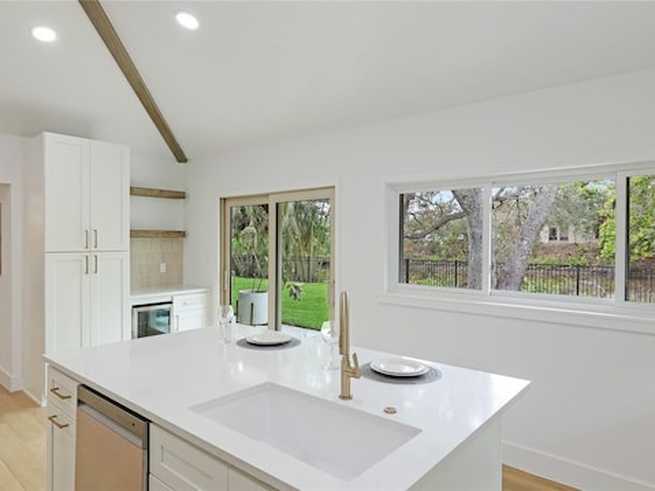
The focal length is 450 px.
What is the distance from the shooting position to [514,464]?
2.85 metres

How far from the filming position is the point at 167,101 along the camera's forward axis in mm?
3879

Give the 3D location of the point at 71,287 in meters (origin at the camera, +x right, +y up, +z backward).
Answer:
(-2.16, -0.36, -3.75)

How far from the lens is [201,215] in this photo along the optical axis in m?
4.97

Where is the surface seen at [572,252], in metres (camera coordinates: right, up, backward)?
(1.51, -0.04, -2.84)

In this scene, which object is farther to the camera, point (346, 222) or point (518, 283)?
point (346, 222)

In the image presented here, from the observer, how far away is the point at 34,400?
12.4 feet

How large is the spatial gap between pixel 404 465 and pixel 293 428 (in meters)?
0.56

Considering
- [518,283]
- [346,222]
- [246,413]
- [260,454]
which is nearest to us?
[260,454]

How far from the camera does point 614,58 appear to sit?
7.91ft

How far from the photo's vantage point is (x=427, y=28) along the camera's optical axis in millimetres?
2509

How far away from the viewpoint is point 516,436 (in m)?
2.86

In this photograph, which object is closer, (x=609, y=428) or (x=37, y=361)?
(x=609, y=428)

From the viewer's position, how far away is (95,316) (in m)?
3.89

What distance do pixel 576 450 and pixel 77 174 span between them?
13.5ft

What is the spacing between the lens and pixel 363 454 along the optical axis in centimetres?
136

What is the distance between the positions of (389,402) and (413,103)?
2.28m

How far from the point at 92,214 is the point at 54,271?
0.58m

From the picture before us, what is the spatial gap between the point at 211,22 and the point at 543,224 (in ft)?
8.10

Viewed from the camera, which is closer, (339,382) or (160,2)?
(339,382)

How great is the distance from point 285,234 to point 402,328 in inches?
61.5

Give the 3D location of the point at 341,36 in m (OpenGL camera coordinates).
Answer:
(0.08, 1.25, -2.72)

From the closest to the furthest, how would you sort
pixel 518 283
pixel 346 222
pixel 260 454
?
pixel 260 454
pixel 518 283
pixel 346 222
